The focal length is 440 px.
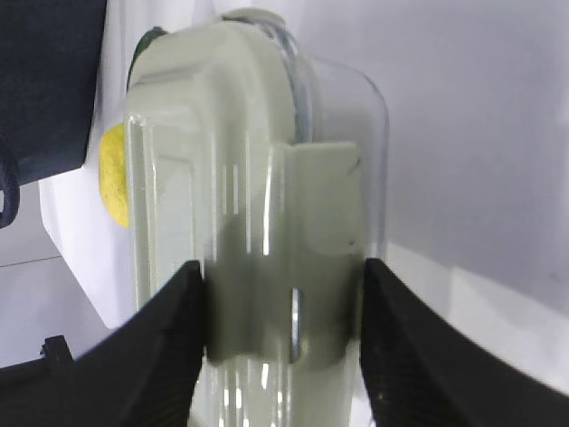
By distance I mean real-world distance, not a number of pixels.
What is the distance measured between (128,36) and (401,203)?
10.54 inches

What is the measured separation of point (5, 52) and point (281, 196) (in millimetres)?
293

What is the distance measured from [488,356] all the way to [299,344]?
0.134ft

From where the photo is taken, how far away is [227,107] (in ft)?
0.34

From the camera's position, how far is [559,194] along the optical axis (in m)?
0.10

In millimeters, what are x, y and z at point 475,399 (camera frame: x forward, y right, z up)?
(63, 26, -26)

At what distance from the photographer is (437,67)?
126 mm

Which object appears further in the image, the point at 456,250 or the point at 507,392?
the point at 456,250

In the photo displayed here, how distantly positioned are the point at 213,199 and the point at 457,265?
7.3 cm

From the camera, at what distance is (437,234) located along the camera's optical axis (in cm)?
13.4

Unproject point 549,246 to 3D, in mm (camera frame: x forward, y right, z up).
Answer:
(108, 64, -8)

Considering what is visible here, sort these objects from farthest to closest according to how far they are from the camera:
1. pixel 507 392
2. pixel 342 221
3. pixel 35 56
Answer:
pixel 35 56 > pixel 342 221 > pixel 507 392

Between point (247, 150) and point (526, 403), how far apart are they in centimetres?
7.1

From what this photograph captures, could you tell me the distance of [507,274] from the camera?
118 millimetres

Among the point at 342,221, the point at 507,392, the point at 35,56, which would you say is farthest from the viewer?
the point at 35,56

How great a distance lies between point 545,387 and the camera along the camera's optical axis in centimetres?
6.7

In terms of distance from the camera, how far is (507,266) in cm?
11.8

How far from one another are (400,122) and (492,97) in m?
0.03

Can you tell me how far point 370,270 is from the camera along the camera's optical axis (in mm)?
109

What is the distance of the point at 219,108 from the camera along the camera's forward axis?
0.10 metres

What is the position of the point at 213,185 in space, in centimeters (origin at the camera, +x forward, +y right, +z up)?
(10.6, -1.7, 0.7)

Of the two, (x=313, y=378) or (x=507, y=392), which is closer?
(x=507, y=392)
